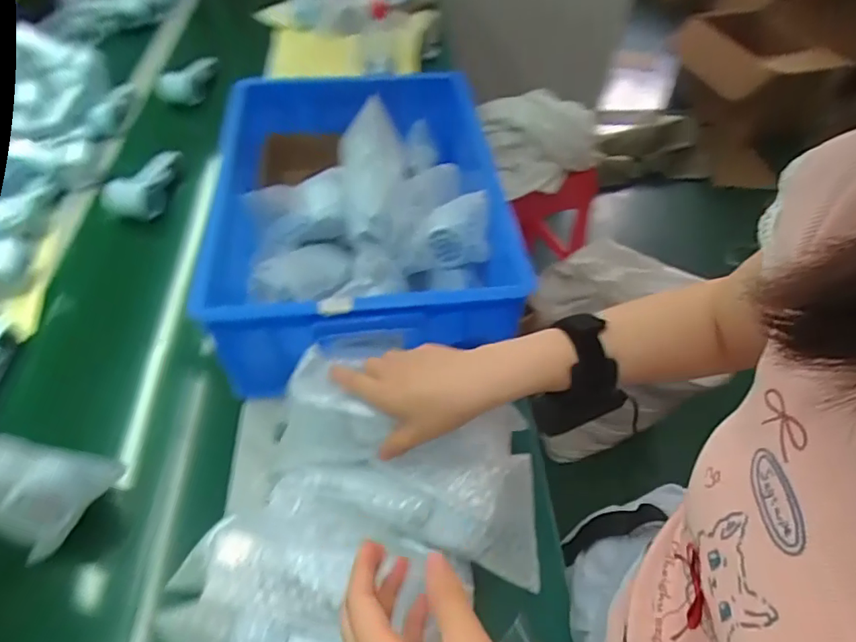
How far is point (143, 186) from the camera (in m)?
0.817
